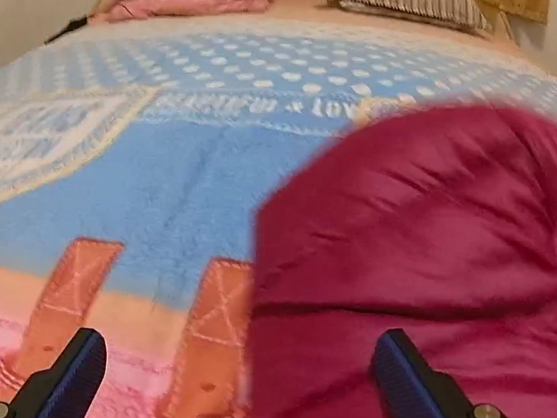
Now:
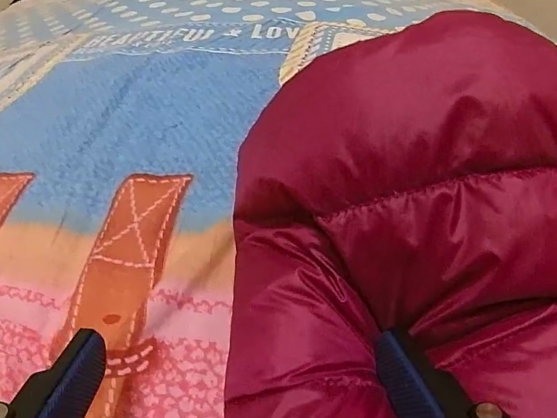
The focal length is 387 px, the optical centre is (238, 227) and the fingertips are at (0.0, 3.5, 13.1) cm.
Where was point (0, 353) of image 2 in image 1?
[109, 409]
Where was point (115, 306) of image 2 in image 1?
[211, 377]
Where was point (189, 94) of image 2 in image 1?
[261, 177]
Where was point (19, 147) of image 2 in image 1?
[104, 212]
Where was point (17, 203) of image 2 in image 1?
[110, 271]
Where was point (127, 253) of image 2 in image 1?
[217, 332]
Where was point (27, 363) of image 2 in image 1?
out of view
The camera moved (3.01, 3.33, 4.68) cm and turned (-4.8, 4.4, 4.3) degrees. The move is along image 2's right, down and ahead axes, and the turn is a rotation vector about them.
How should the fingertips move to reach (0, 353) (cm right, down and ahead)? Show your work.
Same point in image 1: (109, 409)
Lens distortion: too large to triangulate
Depth by eye ~ 15.0 cm
Right of the camera ~ -11.2 cm
Down from the camera ~ 5.9 cm
Offset = (right, down, depth) - fingertips = (-11.2, 5.9, 15.0) - (0.0, 3.5, 13.1) = (-11.2, 2.4, 1.9) cm
Between the fingers? no
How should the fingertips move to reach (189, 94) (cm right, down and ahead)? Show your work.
Same point in image 1: (261, 177)
Lens distortion: too large to triangulate
Depth by eye ~ 30.5 cm
Right of the camera ~ -4.1 cm
Down from the camera ~ -11.0 cm
Offset = (right, down, depth) - fingertips = (-4.1, -11.0, 30.5) - (0.0, 3.5, 13.1) = (-4.1, -14.5, 17.4) cm
Between the fingers? no
